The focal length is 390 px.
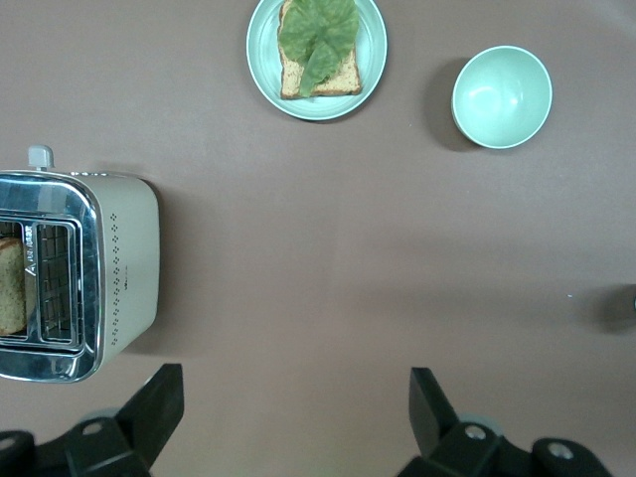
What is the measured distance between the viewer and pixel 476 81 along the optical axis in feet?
1.81

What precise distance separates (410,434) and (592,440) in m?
0.31

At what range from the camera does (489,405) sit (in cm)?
65.0

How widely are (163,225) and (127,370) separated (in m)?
0.26

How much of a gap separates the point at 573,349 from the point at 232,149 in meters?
0.64

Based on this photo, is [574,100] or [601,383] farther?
[601,383]

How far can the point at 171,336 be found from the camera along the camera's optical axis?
2.087 feet

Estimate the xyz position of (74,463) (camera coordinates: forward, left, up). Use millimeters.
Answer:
(91, 59, -52)

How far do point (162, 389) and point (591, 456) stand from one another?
0.13 metres

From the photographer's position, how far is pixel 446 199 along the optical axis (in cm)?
59.7

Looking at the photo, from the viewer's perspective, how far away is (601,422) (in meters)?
0.65

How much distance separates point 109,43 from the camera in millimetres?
565

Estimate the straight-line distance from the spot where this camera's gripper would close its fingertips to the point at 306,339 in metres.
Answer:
0.48

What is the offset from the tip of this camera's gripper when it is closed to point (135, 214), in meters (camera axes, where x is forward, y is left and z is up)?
(0.349, 0.238, 0.101)

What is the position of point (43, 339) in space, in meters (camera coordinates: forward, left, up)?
(0.456, 0.332, -0.115)

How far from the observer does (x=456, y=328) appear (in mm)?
629

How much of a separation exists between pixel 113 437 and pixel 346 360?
565 millimetres

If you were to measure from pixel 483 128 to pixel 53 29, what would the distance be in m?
0.65

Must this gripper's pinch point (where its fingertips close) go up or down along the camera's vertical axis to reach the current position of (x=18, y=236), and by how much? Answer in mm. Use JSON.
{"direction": "up", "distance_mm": 70}

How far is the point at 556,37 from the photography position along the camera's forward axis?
1.837 ft

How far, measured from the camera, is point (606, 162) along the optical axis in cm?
58.6

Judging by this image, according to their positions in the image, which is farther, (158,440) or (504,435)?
(504,435)

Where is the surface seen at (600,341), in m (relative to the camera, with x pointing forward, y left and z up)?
(0.631, -0.462, -0.163)

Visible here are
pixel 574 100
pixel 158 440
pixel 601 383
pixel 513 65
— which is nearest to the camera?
pixel 158 440

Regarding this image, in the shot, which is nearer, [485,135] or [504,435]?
[485,135]

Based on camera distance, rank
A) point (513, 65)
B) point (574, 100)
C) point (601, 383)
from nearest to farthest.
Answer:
point (513, 65)
point (574, 100)
point (601, 383)

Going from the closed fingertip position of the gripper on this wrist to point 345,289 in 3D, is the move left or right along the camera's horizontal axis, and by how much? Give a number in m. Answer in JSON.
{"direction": "right", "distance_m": 0.049}
